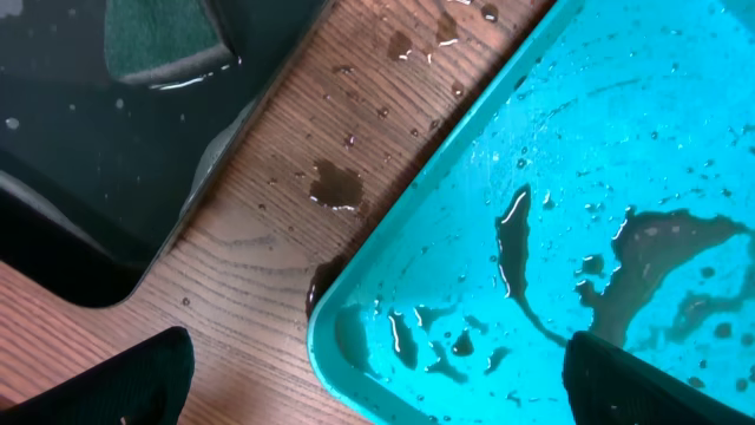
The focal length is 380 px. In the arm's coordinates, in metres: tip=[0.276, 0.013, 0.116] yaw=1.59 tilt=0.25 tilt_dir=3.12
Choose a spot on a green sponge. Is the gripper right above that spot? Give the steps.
Green sponge: at (163, 36)
Where the gripper would land: (374, 232)
Offset right in the picture ≈ -0.094 m
Offset up in the picture ≈ 0.095 m
Picture right, in the arm's axes = (cos(yaw), sin(yaw)) = (cos(1.59), sin(1.59)) = (-0.019, 1.000)
Picture up, in the arm's axes = (-sin(yaw), cos(yaw)) = (-1.000, -0.019)
Move = offset right * picture right + offset up * picture up = -0.094 * (-0.019, 1.000) + 0.095 * (-1.000, -0.019) = (-0.093, -0.096) m
Goal = tip + move = (0.276, 0.013) + (-0.093, -0.096) = (0.183, -0.083) m
Length of the move = sqrt((-0.093)^2 + (-0.096)^2) = 0.134 m
Lined up (within 0.02 m)? 0.134 >= 0.02, so no
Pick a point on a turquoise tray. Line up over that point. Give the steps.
Turquoise tray: at (568, 224)
Where the gripper would land: (374, 232)
Offset right in the picture ≈ 0.106 m
Offset up in the picture ≈ 0.005 m
Picture right, in the arm's axes = (cos(yaw), sin(yaw)) = (cos(1.59), sin(1.59)) = (-0.019, 1.000)
Picture up, in the arm's axes = (-sin(yaw), cos(yaw)) = (-1.000, -0.019)
Move = offset right * picture right + offset up * picture up = 0.106 * (-0.019, 1.000) + 0.005 * (-1.000, -0.019) = (-0.007, 0.106) m
Goal = tip + move = (0.276, 0.013) + (-0.007, 0.106) = (0.269, 0.119) m
Length of the move = sqrt((-0.007)^2 + 0.106^2) = 0.106 m
Already lined up (within 0.02 m)? 0.106 >= 0.02, so no
